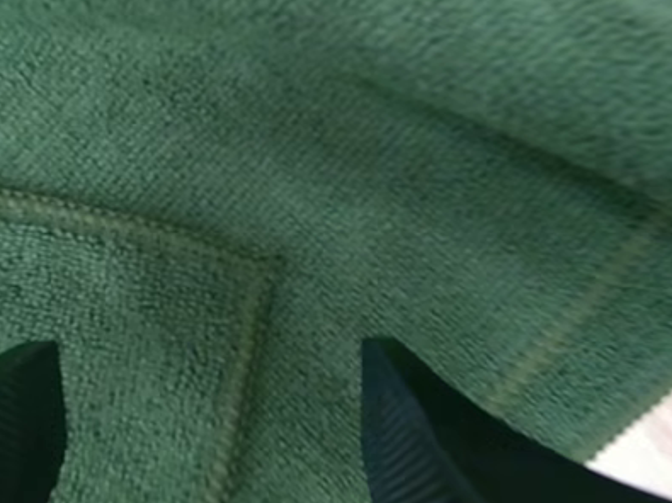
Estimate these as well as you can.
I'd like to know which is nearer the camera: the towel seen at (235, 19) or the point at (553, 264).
The towel seen at (235, 19)
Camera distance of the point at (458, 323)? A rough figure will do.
Roughly 14 centimetres
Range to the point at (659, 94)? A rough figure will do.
Roughly 11 centimetres
